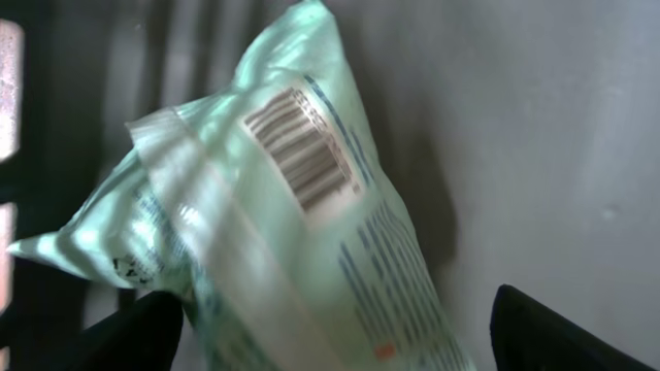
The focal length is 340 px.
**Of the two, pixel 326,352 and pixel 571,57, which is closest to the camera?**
pixel 326,352

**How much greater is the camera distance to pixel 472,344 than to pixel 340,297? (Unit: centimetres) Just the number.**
7.1

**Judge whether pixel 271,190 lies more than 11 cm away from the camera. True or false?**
False

